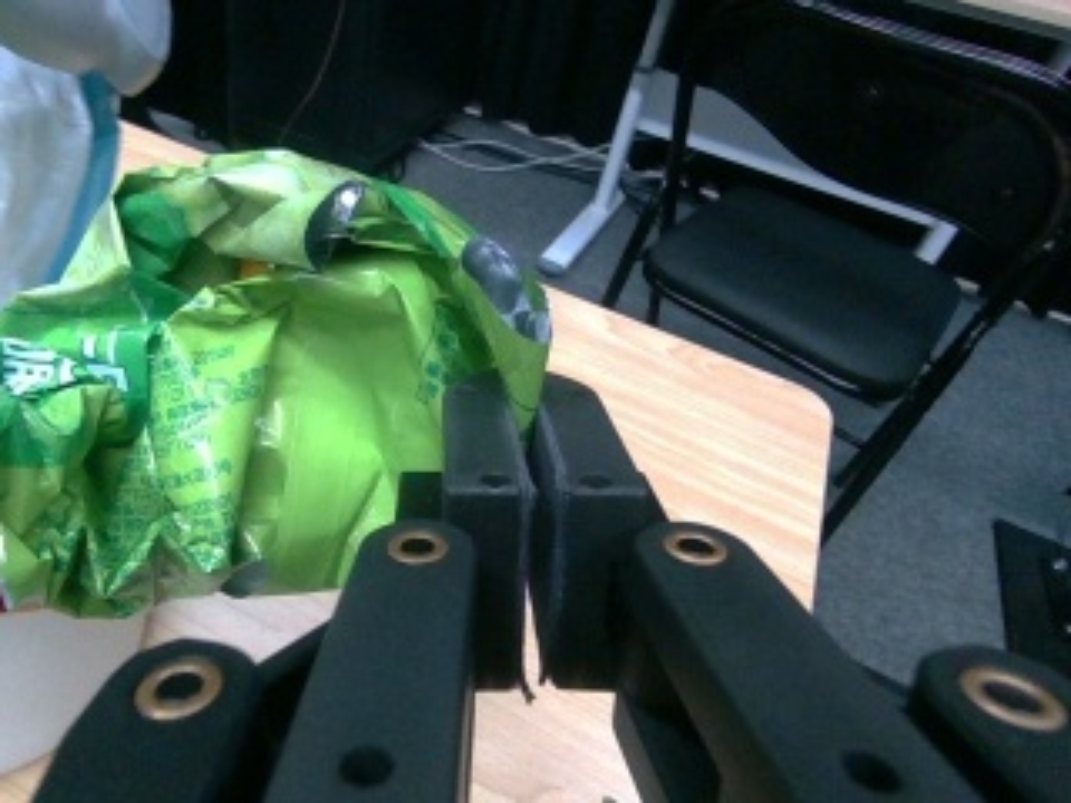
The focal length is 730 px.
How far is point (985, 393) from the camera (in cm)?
169.3
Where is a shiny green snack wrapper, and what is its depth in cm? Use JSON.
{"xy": [182, 429], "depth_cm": 9.6}
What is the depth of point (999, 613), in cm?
120.8
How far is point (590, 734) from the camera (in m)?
0.315
